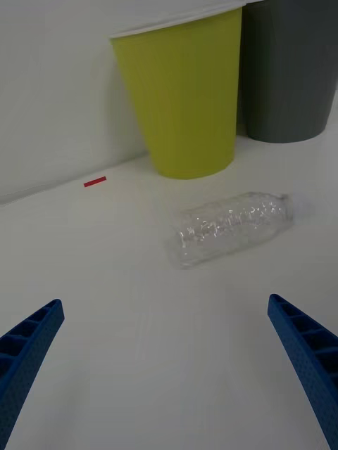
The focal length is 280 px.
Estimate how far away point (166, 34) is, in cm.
33.6
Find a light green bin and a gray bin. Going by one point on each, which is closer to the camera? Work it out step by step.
Light green bin: pixel (183, 95), depth ~ 39.1 cm
Gray bin: pixel (289, 67), depth ~ 44.1 cm
Compare the depths: 39.1 < 44.1
Closer: light green bin
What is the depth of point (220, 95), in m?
0.41
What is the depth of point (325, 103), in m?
0.49
